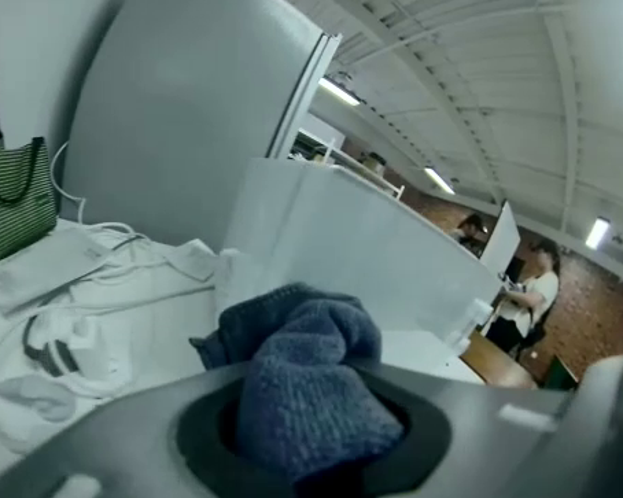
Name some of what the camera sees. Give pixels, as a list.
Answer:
- cloth (310, 379)

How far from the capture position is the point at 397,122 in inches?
129.34

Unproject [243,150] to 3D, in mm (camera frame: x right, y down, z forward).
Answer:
(-174, -260, 496)

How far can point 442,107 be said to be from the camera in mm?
2037

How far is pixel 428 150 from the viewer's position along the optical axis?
3680mm

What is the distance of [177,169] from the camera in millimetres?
425

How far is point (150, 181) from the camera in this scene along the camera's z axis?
398 mm

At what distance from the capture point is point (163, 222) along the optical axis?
1.511ft

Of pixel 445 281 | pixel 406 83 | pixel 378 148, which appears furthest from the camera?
pixel 378 148

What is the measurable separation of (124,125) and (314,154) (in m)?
3.247

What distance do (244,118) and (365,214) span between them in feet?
1.651

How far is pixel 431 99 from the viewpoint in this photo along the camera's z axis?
198.7cm

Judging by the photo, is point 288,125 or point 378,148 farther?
point 378,148

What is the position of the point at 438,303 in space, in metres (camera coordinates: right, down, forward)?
(0.146, 0.062, 0.214)

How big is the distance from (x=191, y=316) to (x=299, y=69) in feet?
2.146

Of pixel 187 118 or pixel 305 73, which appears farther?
pixel 305 73

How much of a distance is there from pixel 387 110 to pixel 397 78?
90.8 cm

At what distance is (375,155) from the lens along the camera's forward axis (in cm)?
364.3
